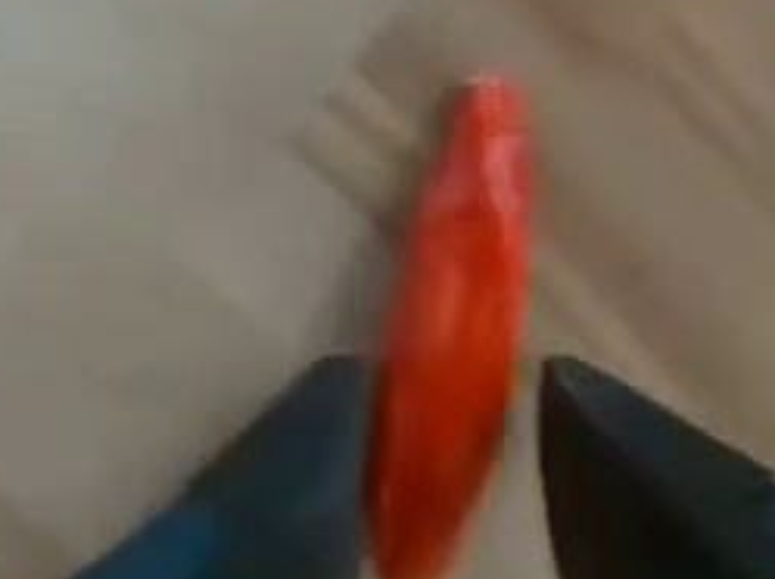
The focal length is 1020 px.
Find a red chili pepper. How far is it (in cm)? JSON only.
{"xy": [446, 337], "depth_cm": 10.2}
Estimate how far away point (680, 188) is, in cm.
11.2
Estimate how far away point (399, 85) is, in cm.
11.0
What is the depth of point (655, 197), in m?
0.112
